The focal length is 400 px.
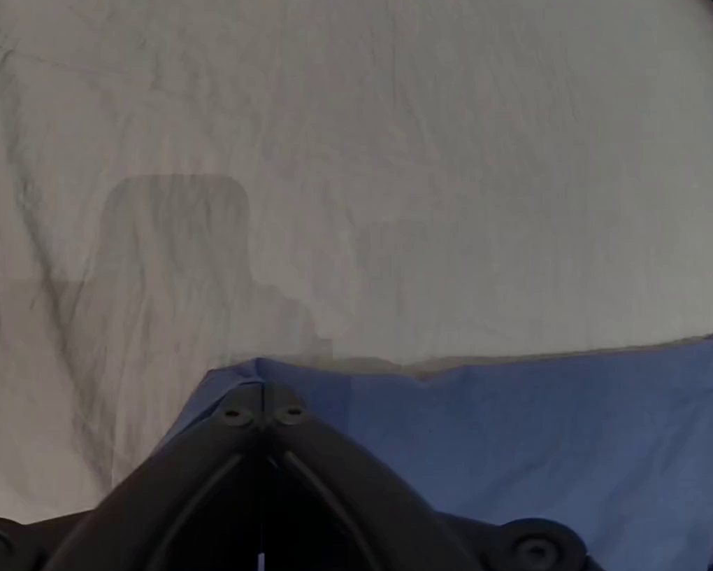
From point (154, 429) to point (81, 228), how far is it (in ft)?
0.249

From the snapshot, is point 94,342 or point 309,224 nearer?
point 94,342

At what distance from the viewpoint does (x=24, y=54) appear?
0.370ft

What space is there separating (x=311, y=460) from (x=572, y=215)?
0.187 metres

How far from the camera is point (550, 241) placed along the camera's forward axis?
18.9cm

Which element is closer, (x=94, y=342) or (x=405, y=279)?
(x=94, y=342)

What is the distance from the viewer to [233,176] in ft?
0.458

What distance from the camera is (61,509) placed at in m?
0.100

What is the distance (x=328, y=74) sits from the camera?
0.163 metres

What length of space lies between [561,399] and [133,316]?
0.189 m

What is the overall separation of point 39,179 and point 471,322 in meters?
0.182

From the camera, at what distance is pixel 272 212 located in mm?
143

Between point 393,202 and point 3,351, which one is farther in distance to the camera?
point 393,202

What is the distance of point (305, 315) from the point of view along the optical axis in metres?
0.141

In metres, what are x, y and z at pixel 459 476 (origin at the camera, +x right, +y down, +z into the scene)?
(0.045, 0.078, 0.153)

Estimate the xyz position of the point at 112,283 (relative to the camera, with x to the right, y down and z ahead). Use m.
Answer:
(-0.082, 0.002, 0.118)

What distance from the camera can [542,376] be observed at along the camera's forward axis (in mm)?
174

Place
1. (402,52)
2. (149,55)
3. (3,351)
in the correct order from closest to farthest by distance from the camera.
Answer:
(3,351)
(149,55)
(402,52)

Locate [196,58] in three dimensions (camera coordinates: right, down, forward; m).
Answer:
(-0.066, -0.098, 0.143)

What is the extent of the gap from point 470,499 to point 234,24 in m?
0.235

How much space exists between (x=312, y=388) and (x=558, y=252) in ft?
0.451

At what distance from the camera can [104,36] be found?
129mm

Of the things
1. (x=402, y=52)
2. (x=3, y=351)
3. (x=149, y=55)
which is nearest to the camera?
(x=3, y=351)
